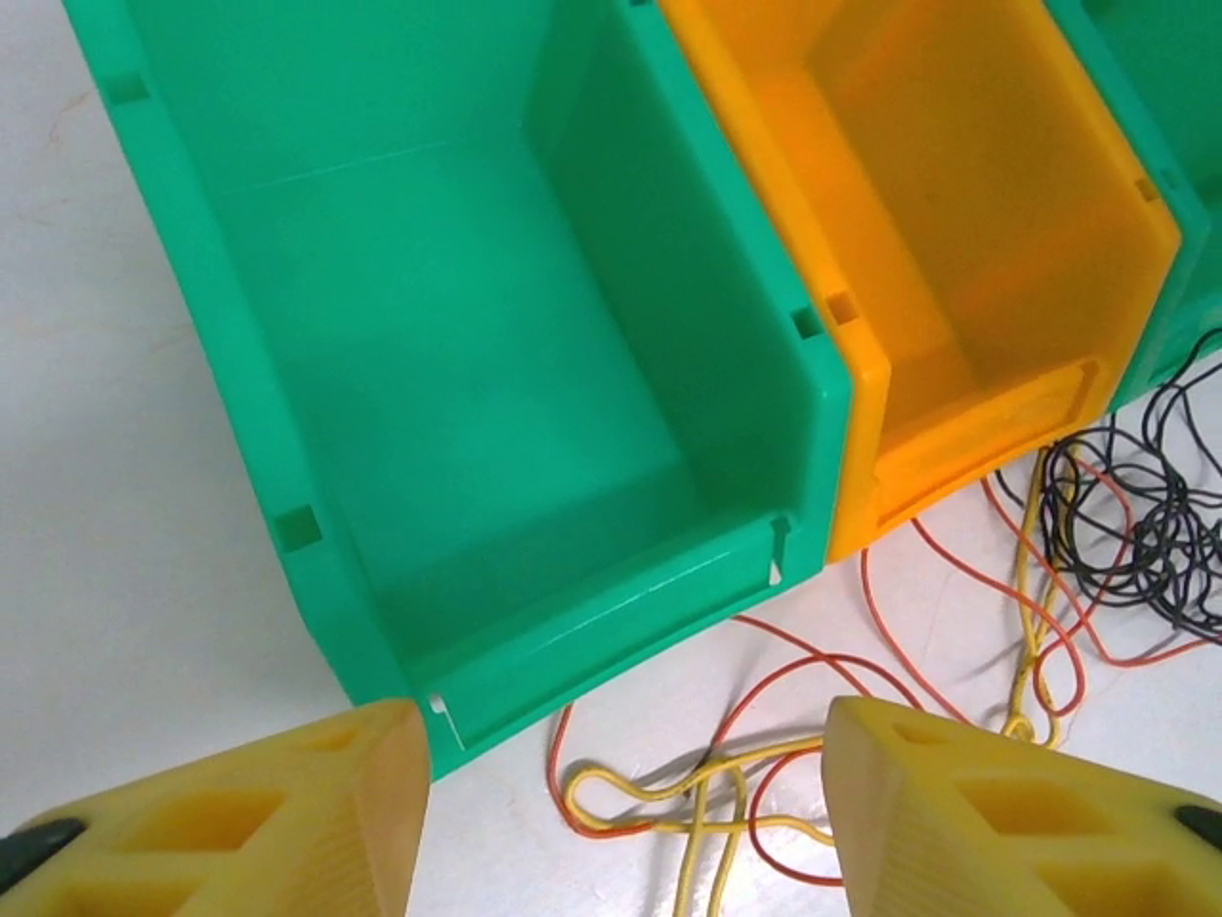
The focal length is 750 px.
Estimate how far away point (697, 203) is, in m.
0.175
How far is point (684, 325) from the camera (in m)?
0.201
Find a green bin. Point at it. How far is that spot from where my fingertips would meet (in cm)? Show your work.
Where the fingertips would meet: pixel (624, 737), depth ~ 9.4 cm
Green bin: pixel (478, 383), depth ~ 22.1 cm
Forward = object depth - fingertip depth = 22.1 - 9.4 = 12.7 cm
Right of the fingertips ~ -4.1 cm
Down from the fingertips ~ -5.7 cm
Straight-line distance = sqrt(forward**2 + right**2 + down**2) = sqrt(12.7**2 + (-4.1)**2 + (-5.7)**2) = 14.5 cm
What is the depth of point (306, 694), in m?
0.191
